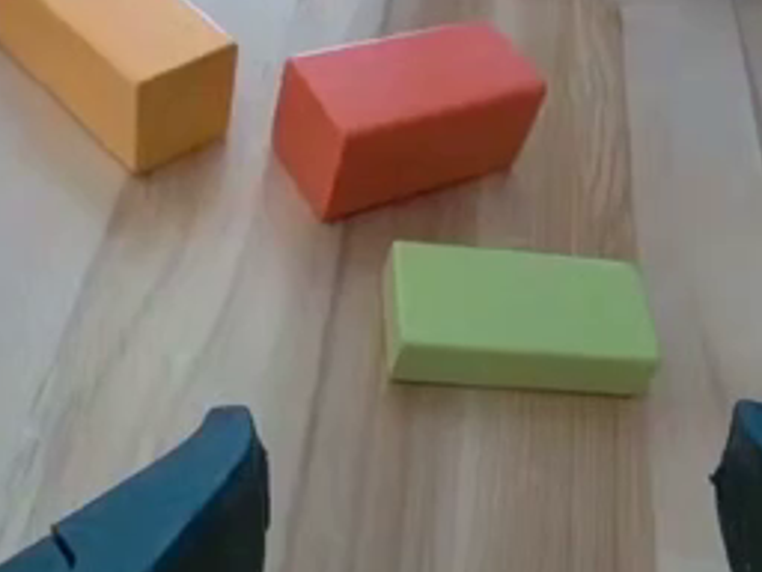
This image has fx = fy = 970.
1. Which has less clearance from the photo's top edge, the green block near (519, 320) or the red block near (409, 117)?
the red block
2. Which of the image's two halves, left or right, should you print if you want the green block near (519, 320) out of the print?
left
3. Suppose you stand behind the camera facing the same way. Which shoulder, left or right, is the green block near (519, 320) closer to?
right
